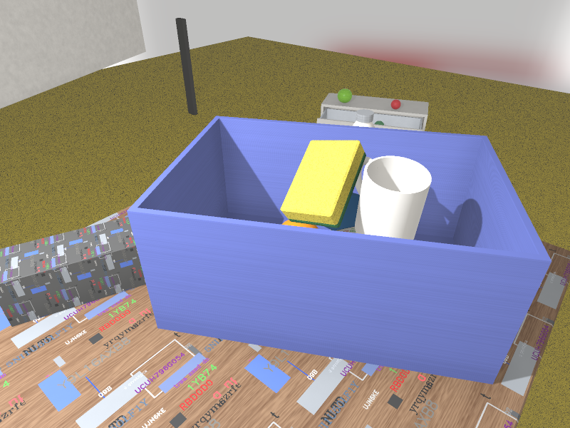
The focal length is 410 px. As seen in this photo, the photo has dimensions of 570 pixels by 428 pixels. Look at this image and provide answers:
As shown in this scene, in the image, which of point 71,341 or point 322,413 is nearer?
point 322,413

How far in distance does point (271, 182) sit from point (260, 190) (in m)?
0.024

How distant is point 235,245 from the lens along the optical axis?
0.393 m

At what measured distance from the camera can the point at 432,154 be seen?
0.567 m

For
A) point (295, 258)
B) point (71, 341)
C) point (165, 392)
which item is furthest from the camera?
point (71, 341)

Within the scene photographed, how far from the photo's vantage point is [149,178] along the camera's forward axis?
2653 millimetres

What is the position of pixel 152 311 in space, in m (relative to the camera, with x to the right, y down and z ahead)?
(-0.168, 0.123, 0.514)

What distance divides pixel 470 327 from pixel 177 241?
0.974 feet

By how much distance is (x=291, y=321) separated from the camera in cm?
43.8

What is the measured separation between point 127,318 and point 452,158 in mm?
477

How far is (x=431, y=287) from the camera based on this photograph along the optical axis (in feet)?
1.227

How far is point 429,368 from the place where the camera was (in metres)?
0.435

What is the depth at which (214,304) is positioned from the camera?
0.448 meters

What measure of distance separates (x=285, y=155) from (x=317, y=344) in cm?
28.5

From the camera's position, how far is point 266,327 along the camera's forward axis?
45.2 cm

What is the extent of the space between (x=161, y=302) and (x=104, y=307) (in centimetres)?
10.7

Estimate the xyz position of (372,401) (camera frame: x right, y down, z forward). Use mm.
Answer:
(89, 190, 414)

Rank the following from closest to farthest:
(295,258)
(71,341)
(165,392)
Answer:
(295,258) → (165,392) → (71,341)

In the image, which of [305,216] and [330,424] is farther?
[305,216]

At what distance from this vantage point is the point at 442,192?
595mm

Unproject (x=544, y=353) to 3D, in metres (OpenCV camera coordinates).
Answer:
(0.979, 0.525, 1.536)

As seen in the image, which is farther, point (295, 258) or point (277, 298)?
point (277, 298)

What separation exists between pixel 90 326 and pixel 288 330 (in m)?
0.245
